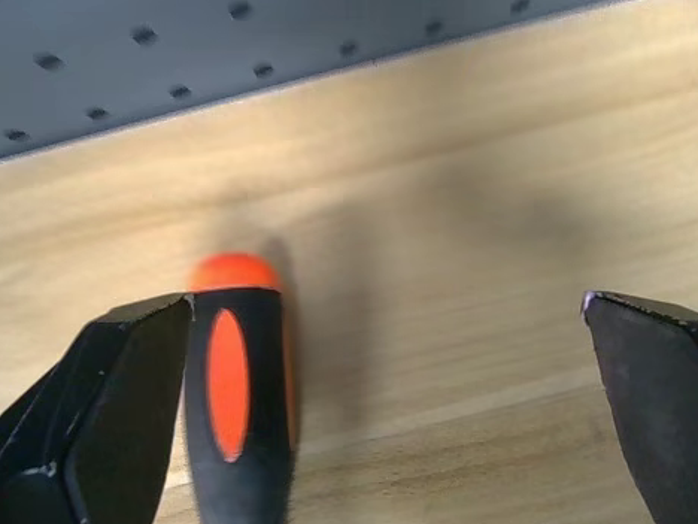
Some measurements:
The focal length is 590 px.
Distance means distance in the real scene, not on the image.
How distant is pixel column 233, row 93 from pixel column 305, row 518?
Roughly 116 mm.

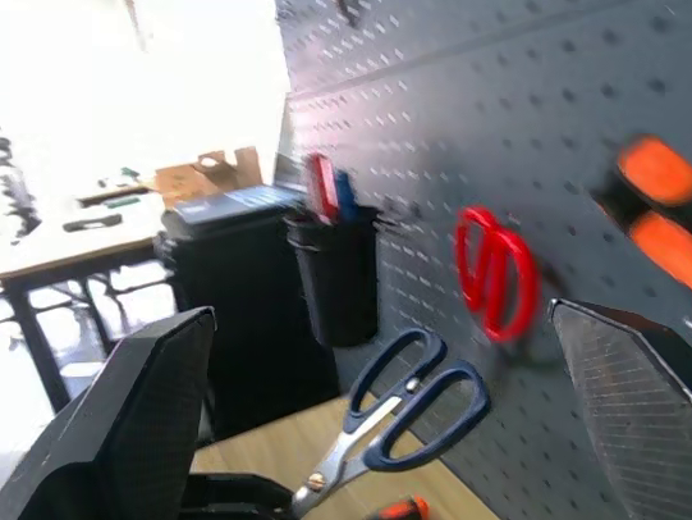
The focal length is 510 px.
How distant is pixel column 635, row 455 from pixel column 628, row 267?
Roughly 198 mm.

